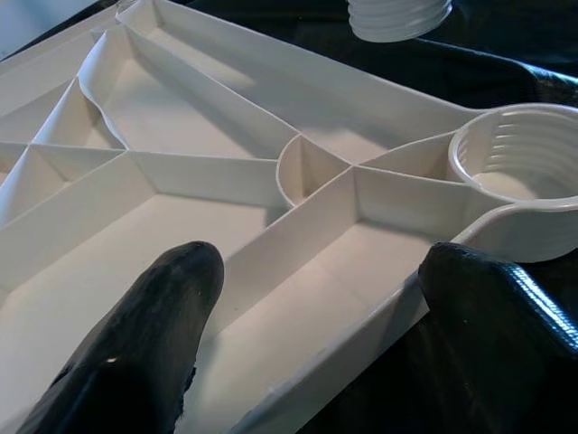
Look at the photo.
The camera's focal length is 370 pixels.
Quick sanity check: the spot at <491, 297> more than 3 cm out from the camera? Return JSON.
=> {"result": true}
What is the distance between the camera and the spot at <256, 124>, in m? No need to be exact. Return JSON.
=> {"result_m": 0.18}
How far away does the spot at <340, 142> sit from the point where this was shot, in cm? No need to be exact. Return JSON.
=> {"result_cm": 18}
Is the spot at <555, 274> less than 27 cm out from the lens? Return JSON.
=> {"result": true}
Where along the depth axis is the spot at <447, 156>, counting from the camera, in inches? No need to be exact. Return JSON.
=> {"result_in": 5}
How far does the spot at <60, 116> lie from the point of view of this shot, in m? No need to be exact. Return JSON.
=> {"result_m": 0.22}
